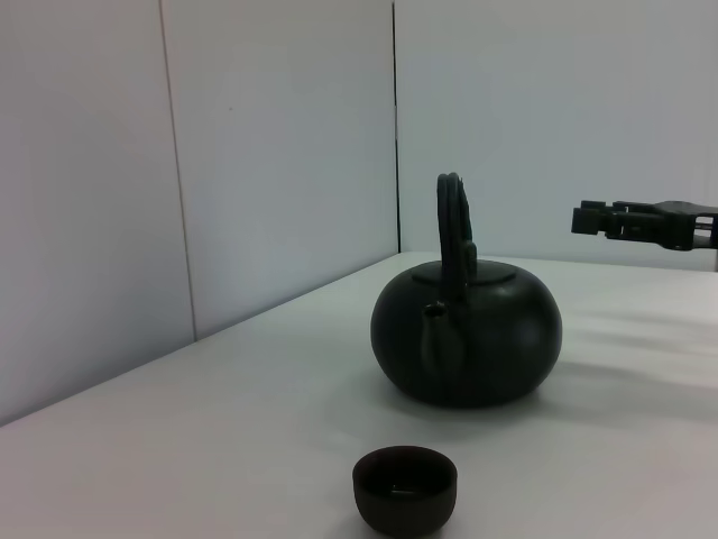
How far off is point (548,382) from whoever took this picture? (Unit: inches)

20.0

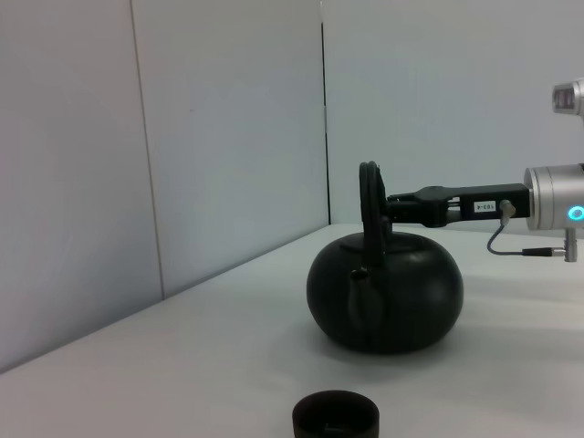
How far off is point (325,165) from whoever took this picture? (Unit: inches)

37.6

